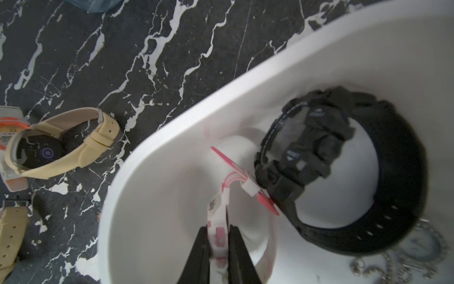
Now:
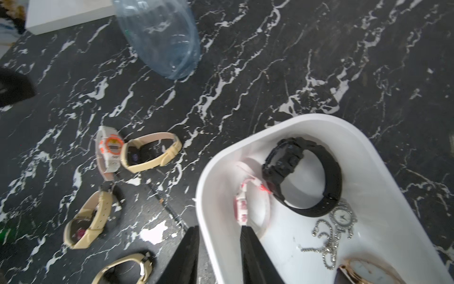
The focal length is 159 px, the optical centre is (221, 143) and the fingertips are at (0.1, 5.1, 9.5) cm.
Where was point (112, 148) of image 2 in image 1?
[4, 141]
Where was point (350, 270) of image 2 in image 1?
out of view
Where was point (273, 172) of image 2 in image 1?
[278, 176]
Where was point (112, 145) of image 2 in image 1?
[5, 136]
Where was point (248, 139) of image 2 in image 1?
[211, 102]
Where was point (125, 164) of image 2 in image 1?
[14, 167]
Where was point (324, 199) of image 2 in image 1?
[378, 208]
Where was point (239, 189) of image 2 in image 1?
[219, 195]
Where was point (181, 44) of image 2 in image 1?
out of view
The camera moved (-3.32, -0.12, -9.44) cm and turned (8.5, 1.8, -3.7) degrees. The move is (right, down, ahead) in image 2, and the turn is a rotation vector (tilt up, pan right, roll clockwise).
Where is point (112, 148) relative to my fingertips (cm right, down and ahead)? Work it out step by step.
Match in image 1: (4, 141)
Lens distortion: small
Corrected for the turn = (4, 141) rotated by (-8.5, -1.8, 3.7) degrees = (-12, 150)
Parallax in x = -12 − 112 = -124 px
Pixels from centre = -12 − 221 = -233 px
Depth = (focal length × move right − pixels from centre × move ahead) ÷ parallax = (159 × (-3.32) − (-233) × (-9.44)) ÷ (-124) = (-527.88 − 2199.52) ÷ (-124) = -2727.4 ÷ (-124) = 22.0 cm
Right of the camera = (x − centre x) × depth ÷ focal length = (112 − 221) × 22.0 ÷ 159 = -15.1 cm
Down from the camera = (y − centre y) × depth ÷ focal length = (148 − 143) × 22.0 ÷ 159 = 0.7 cm
From the fingertips = (right, down, depth) − fingertips = (-15.1, 0.7, 22.0) − (0.1, 5.1, 9.5) = (-15.2, -4.4, 12.5) cm
If I closed now, would that point be between the fingertips? no
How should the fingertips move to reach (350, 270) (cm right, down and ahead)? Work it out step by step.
Match in image 1: out of view, so can't triangulate
Depth by eye ≈ 16.4 cm
Right of the camera ≈ 13.4 cm
Down from the camera ≈ 12.3 cm
From the fingertips = (right, down, depth) − fingertips = (13.4, 12.3, 16.4) − (0.1, 5.1, 9.5) = (13.3, 7.2, 6.9) cm
If I closed now, would that point be between the fingertips? no
